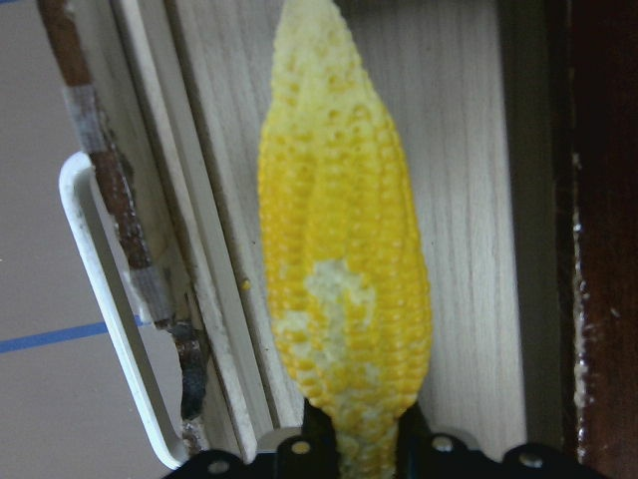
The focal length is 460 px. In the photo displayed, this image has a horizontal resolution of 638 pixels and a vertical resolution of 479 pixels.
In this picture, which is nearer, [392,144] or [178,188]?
[392,144]

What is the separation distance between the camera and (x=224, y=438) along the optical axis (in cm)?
20.0

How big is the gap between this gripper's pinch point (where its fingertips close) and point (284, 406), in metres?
0.113

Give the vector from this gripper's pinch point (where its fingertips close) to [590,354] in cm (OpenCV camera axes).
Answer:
(8.1, -1.8, 0.0)

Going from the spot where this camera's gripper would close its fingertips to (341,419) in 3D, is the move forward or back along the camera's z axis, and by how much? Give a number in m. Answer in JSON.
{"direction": "back", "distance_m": 0.033}

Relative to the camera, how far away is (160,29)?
18.5 cm

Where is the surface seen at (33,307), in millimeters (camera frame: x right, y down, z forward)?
(-223, 51, 357)

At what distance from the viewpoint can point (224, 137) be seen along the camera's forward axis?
0.216m

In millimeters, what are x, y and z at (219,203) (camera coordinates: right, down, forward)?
(-50, -19, 225)

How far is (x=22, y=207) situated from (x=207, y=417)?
244mm

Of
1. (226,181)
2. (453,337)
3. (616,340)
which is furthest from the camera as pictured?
(453,337)

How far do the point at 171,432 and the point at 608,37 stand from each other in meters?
0.239

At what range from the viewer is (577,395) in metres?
0.167

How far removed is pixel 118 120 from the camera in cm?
15.0

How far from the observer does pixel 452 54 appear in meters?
0.208

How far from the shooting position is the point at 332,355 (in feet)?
0.405

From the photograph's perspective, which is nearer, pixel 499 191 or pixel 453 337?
pixel 499 191

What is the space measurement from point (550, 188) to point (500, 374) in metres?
0.151

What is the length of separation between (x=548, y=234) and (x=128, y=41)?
0.529 ft

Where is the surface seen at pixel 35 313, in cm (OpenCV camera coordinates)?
(-22.3, 5.6, 35.9)

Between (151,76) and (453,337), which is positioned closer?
(151,76)

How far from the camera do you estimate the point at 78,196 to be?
0.606ft

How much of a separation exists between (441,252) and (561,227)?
92mm

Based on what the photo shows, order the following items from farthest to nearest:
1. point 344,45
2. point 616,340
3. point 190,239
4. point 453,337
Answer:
point 453,337 → point 190,239 → point 616,340 → point 344,45

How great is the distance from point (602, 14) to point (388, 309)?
3.96 inches

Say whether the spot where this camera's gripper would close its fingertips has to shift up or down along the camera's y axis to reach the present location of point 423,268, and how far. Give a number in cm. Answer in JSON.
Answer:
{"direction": "up", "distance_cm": 5.0}

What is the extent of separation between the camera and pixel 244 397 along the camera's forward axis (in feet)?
0.703
